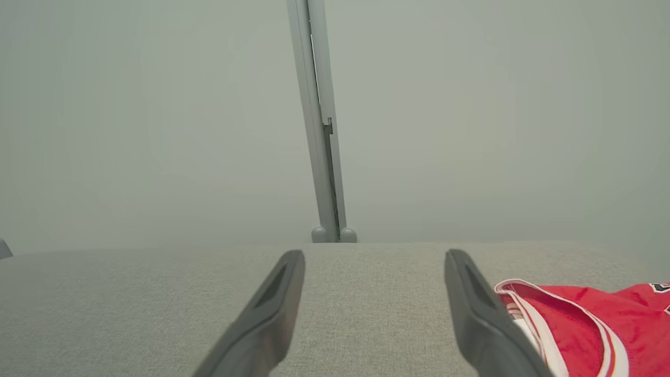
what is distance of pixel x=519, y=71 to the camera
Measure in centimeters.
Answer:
64.7 cm.
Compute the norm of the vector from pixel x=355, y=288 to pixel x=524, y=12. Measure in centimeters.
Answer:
57.9 cm.
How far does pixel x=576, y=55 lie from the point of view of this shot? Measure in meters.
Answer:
0.617 m.
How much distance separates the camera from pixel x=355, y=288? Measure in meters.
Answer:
0.386 m.
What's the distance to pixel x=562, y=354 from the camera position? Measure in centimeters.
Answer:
24.4 cm.
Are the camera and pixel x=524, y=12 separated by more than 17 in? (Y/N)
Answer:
Y.
